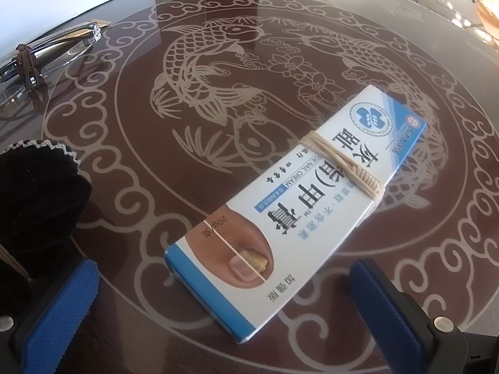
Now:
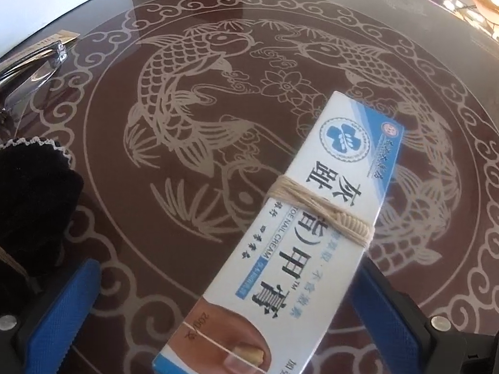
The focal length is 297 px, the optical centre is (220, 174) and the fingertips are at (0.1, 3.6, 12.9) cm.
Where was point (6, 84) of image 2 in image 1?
[43, 57]
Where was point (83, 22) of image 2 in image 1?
[113, 14]
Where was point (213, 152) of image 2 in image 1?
[226, 109]
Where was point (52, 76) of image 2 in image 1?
[85, 52]
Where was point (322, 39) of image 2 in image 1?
[323, 33]
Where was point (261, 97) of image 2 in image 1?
[269, 73]
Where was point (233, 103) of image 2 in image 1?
[244, 75]
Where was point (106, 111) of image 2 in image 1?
[135, 78]
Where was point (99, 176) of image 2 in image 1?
[127, 124]
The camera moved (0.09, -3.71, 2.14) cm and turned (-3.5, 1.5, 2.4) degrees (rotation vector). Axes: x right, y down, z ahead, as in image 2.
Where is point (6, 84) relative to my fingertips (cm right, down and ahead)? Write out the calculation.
Match in image 1: (43, 57)
Lens distortion: too large to triangulate
Estimated depth: about 16.3 cm
Right of the camera: about -15.2 cm
Down from the camera: about -6.4 cm
From the fingertips = (right, down, depth) - fingertips = (-15.2, -6.4, 16.3) - (0.1, 3.6, 12.9) = (-15.3, -10.0, 3.4) cm
Between the fingers? no
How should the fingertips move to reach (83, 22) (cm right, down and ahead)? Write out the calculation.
Match in image 1: (113, 14)
Lens distortion: too large to triangulate
Estimated depth: about 22.6 cm
Right of the camera: about -12.6 cm
Down from the camera: about -14.0 cm
From the fingertips = (right, down, depth) - fingertips = (-12.6, -14.0, 22.6) - (0.1, 3.6, 12.9) = (-12.7, -17.6, 9.7) cm
Between the fingers? no
